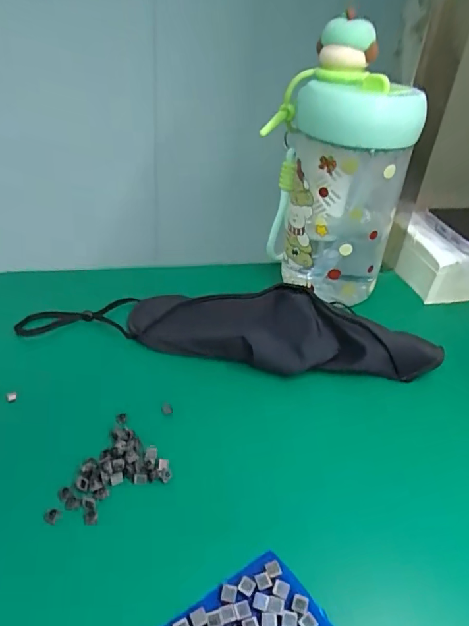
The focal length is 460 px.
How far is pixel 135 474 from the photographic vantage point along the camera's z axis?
9.14 inches

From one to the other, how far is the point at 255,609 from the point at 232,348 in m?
0.154

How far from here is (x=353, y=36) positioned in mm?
308

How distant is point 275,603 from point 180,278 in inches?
11.06

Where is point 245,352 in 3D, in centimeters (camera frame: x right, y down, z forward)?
(0.7, 2.6, 30.1)

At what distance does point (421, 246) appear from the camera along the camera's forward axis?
0.399 m

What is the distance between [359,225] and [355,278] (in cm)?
6.4

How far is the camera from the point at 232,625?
182 millimetres

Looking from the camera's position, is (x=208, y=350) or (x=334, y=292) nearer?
(x=208, y=350)

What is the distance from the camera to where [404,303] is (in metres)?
0.411

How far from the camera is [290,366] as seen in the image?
299mm

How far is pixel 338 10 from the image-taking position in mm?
306

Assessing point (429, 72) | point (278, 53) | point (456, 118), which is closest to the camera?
point (278, 53)

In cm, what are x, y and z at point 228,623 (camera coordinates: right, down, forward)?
(-0.2, 12.3, 18.2)

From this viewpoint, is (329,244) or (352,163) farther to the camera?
(329,244)

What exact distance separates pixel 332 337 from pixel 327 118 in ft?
0.498

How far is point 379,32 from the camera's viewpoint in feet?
1.018

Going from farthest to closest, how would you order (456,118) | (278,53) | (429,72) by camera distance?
(456,118) → (429,72) → (278,53)

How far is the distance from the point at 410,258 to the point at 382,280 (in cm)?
3.0

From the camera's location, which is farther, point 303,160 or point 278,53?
point 303,160

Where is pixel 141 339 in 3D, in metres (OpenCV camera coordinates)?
(-0.065, 0.019, 0.320)

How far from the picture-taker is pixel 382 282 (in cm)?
41.6

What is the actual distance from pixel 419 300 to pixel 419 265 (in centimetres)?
3.2
